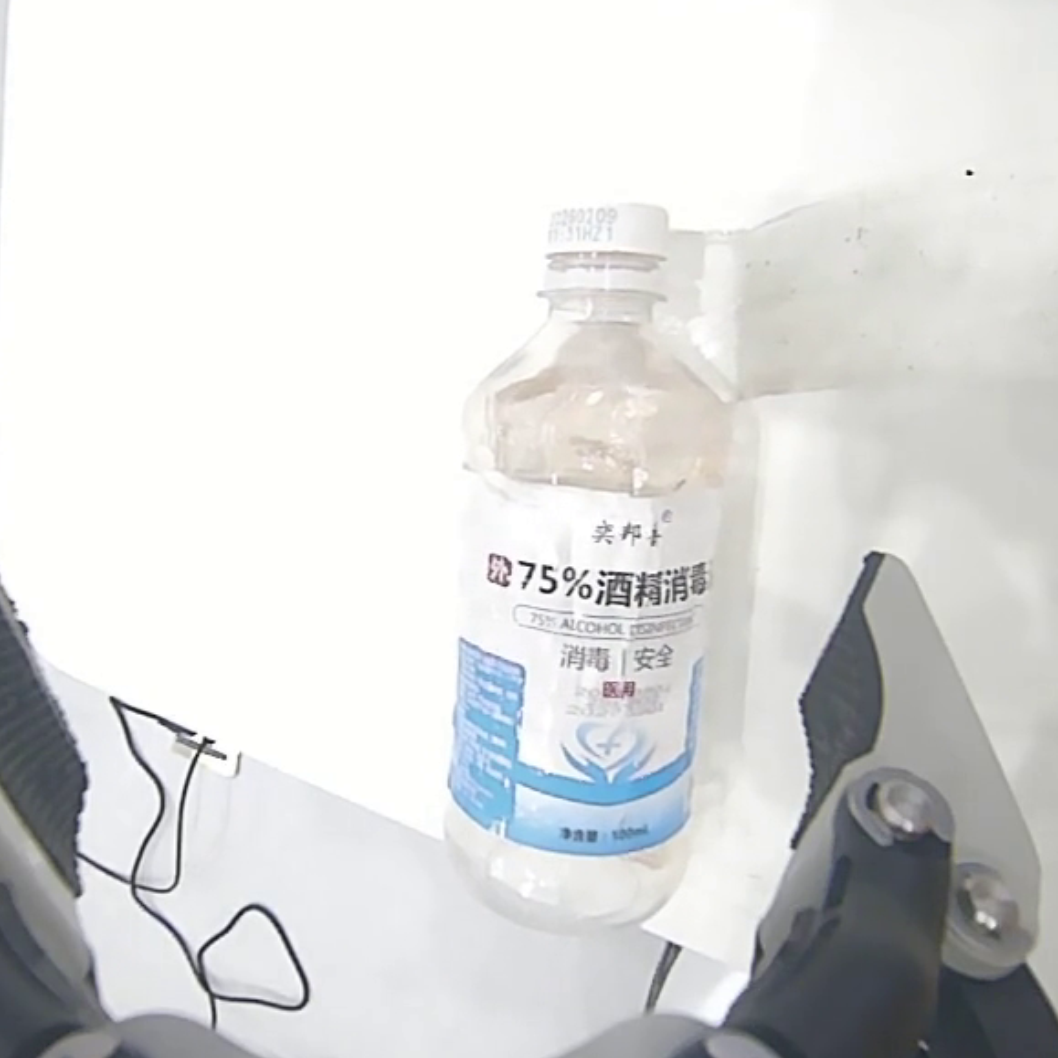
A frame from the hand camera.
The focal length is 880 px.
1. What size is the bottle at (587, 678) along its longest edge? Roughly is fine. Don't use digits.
seventeen centimetres
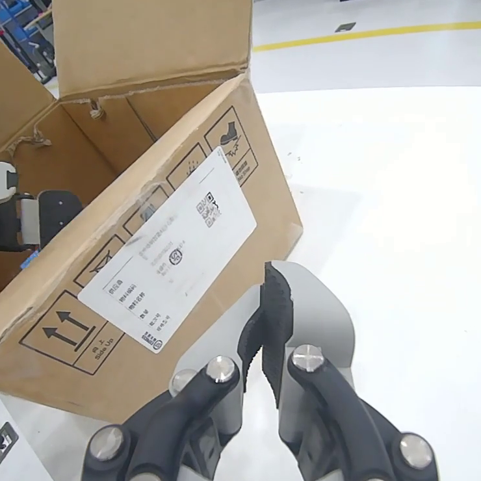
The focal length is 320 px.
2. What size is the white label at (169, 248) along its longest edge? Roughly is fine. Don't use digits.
thirteen centimetres
